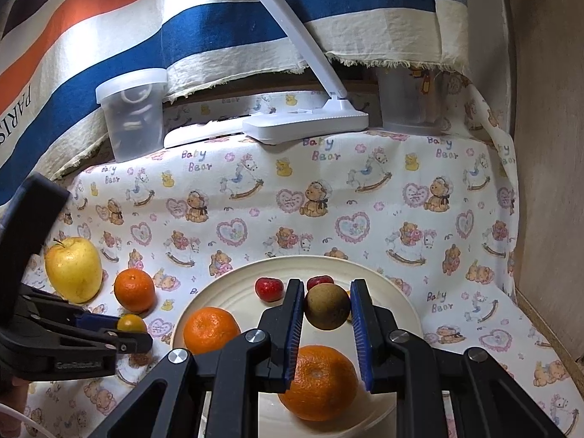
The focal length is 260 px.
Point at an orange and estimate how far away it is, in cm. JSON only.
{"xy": [323, 387], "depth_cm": 12.1}
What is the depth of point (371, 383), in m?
0.06
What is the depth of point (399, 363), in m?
0.07
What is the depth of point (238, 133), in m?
0.30
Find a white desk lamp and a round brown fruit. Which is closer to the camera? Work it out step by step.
White desk lamp: at (337, 117), depth ≈ 25.2 cm
Round brown fruit: at (328, 303), depth ≈ 10.8 cm
Depths: 10.8 < 25.2
Closer: round brown fruit
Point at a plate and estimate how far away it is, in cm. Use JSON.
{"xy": [232, 292], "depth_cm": 24.2}
